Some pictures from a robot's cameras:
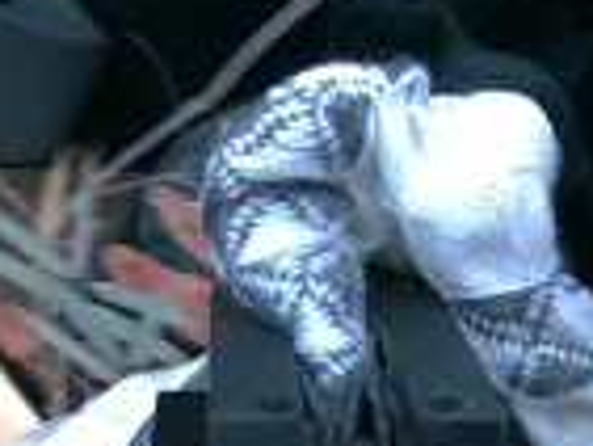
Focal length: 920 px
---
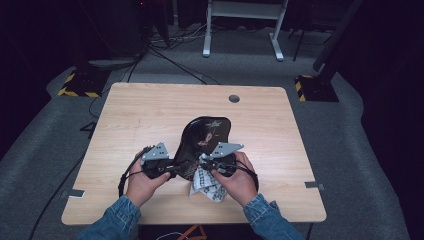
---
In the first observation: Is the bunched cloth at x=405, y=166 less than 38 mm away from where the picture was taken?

No

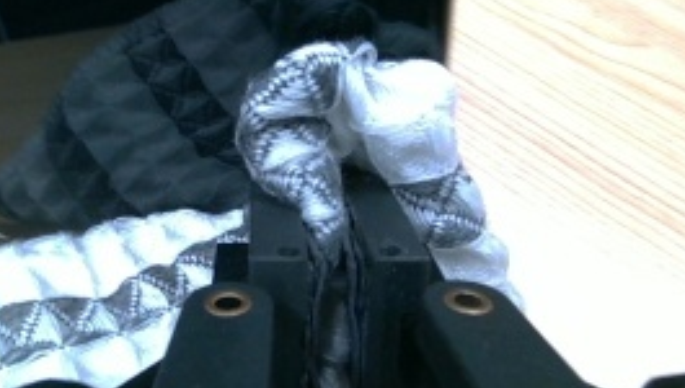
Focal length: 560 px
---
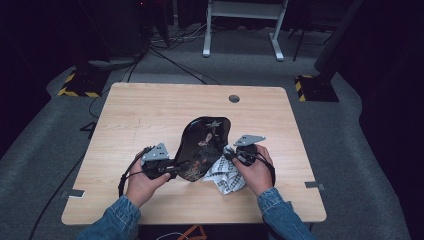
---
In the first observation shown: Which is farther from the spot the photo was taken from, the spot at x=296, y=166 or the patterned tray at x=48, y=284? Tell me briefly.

Farther: the patterned tray at x=48, y=284

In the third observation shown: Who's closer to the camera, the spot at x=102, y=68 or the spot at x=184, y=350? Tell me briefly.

Should be the spot at x=184, y=350.

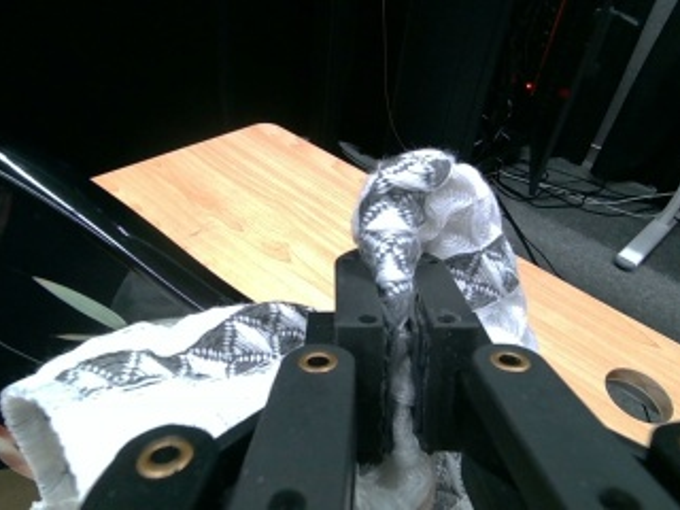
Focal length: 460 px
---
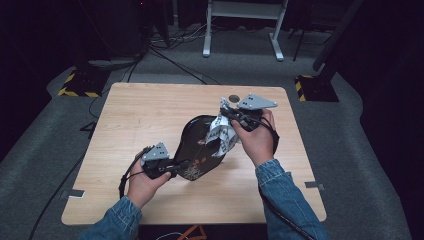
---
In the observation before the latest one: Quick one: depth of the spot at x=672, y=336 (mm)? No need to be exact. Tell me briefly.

About 1316 mm.

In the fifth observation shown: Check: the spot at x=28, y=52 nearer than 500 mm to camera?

No

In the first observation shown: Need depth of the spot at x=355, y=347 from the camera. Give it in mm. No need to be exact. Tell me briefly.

86 mm, roughly.

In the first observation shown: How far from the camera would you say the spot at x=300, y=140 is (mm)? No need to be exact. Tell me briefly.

83 mm.

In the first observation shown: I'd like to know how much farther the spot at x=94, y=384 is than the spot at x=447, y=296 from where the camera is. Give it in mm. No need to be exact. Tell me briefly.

It's 59 mm farther away.

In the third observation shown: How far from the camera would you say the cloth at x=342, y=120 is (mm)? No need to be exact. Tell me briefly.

About 87 mm from the camera.

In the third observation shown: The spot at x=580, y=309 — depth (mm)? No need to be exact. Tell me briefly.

Approximately 163 mm.

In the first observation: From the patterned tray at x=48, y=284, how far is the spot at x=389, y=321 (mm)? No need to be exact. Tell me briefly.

~67 mm

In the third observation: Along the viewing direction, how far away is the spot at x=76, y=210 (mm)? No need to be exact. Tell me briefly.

Close to 118 mm.

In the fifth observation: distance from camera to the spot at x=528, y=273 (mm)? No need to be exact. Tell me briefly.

It's about 458 mm away.

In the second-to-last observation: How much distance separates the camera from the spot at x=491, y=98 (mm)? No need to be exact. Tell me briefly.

The depth is 1656 mm.

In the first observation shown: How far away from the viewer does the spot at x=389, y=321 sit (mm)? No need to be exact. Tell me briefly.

Roughly 88 mm from the viewpoint.

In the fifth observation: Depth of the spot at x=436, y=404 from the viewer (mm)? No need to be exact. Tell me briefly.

The depth is 77 mm.

